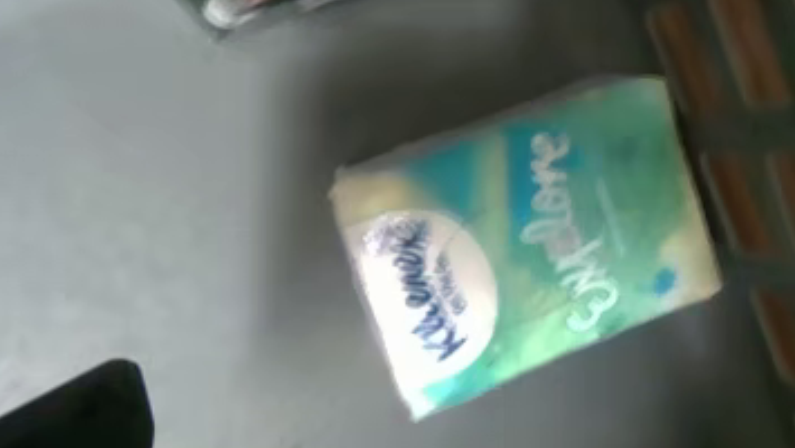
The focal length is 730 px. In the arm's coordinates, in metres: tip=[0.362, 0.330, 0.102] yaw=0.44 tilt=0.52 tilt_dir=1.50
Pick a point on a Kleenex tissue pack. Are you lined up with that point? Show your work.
Kleenex tissue pack: at (527, 231)
Going straight down, the gripper lands at: (425, 312)
Offset right in the picture ≈ 0.020 m
Offset up in the picture ≈ 0.016 m
Picture right, in the arm's axes = (cos(yaw), sin(yaw)) = (cos(0.44), sin(0.44)) = (0.905, 0.426)
Picture up, in the arm's axes = (-sin(yaw), cos(yaw)) = (-0.426, 0.905)
Move = offset right × picture right + offset up × picture up = 0.020 × (0.905, 0.426) + 0.016 × (-0.426, 0.905) = (0.011, 0.023) m
Target = tip + move = (0.362, 0.330) + (0.011, 0.023) = (0.373, 0.353) m
Length of the move = √(0.011² + 0.023²) = 0.025 m
Lined up (within 0.02 m)? 0.025 ≥ 0.02, so no
